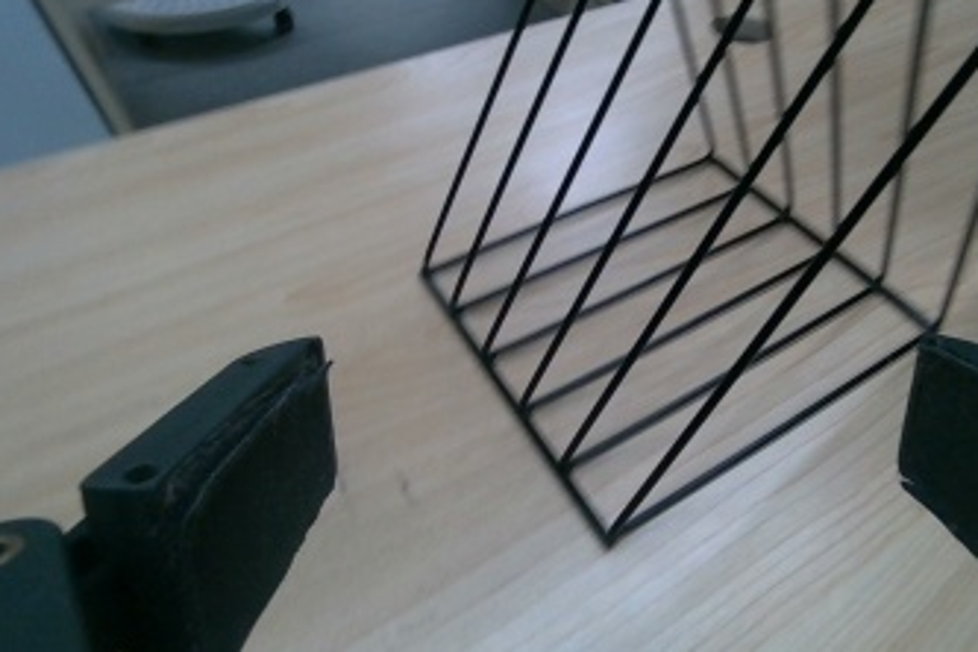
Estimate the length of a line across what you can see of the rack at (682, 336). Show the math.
Real span ≈ 27.8 cm
Edges: (473, 134), (949, 301)
Span in the image = √((949 - 473)² + (301 - 134)²) = 504 px
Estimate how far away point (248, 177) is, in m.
0.363
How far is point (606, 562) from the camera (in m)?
0.229
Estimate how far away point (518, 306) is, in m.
0.305
